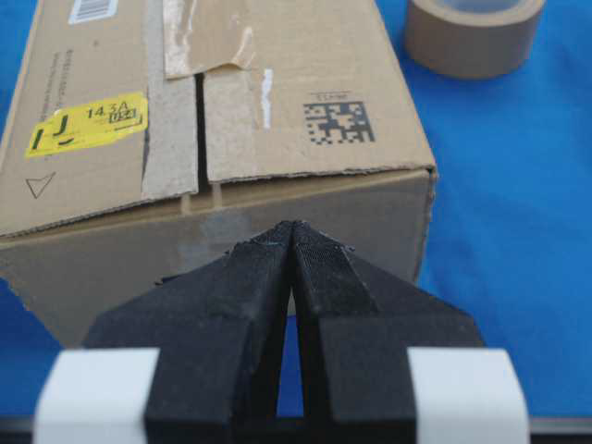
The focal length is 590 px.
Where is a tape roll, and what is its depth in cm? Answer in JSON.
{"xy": [472, 38], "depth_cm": 43.0}
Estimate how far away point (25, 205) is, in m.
0.250
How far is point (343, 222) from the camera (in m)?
0.266
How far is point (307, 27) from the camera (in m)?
0.319
